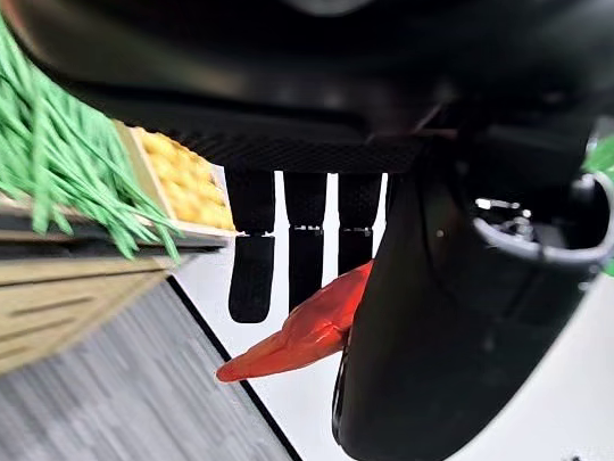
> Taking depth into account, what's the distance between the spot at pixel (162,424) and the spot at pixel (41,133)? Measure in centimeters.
111.0 centimeters or so.
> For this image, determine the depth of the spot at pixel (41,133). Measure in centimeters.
That's 37.5 centimeters.
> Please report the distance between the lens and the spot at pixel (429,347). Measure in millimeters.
Its depth is about 65 millimeters.
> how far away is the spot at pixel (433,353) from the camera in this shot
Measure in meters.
Estimated at 0.065 meters.
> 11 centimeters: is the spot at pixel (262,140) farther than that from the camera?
No.
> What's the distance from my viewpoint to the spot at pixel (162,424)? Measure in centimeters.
The spot at pixel (162,424) sits about 116.6 centimeters away.
